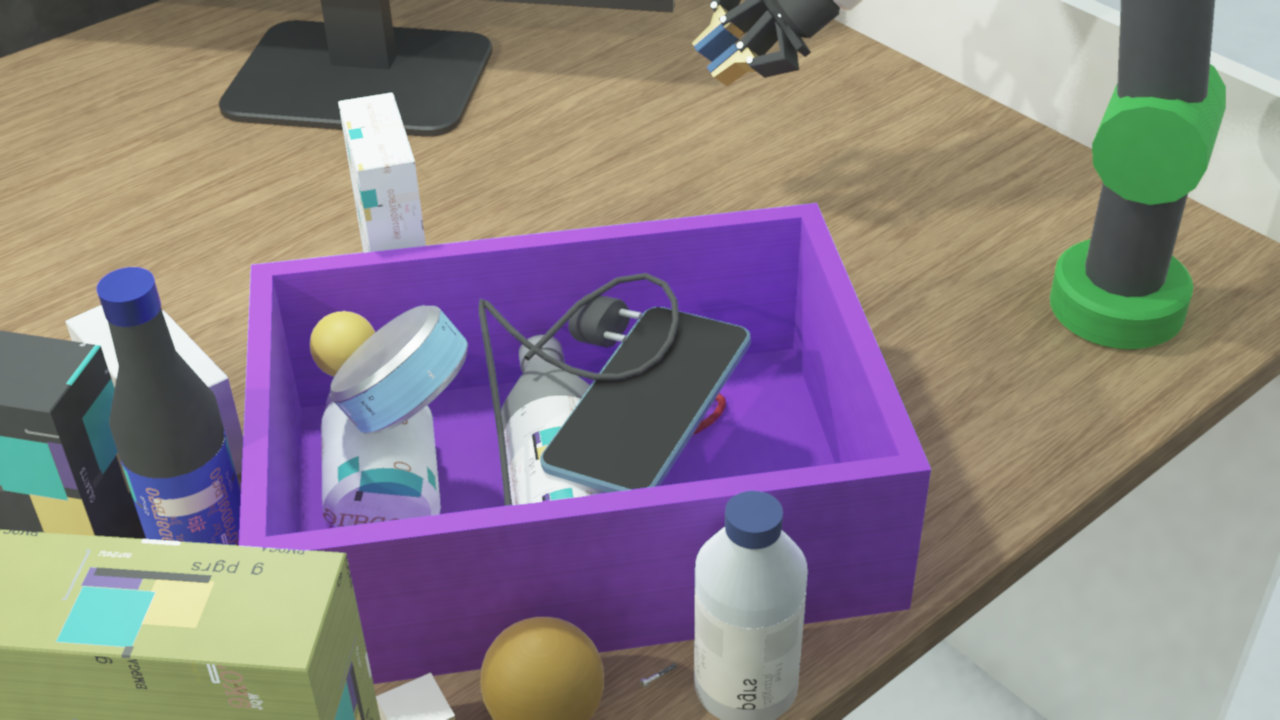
Prompt: Is it more than 20 inches from the camera to pixel column 188, row 369? Answer in JSON.
Response: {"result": true}

Prompt: how far the ball seen at column 542, row 672 from the phone seen at column 646, row 405
Use inches. Answer in JSON.
Response: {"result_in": 7.7}

Prompt: Which object lies further away from the lens, the can seen at column 399, row 370 or pixel column 47, row 9? Answer in JSON.
Response: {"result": "pixel column 47, row 9"}

Prompt: Q: distance between the can seen at column 399, row 370 and pixel column 519, row 588 in inches? Answer in JSON.
Response: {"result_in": 5.7}

Prompt: Out of the ball seen at column 542, row 672 and pixel column 63, row 6, which one is the farther away? Answer in JSON.
Response: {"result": "pixel column 63, row 6"}

Prompt: Need depth of pixel column 80, row 625 from the camera. Use inches. Answer in JSON.
Response: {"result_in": 23.5}

Prompt: From the camera, how far is pixel column 52, row 326 in inches? Answer in JSON.
Response: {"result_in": 45.8}

Prompt: Along the viewing direction, how far away is the phone seen at column 646, row 405 in inches? Answer in JSON.
Response: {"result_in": 37.8}

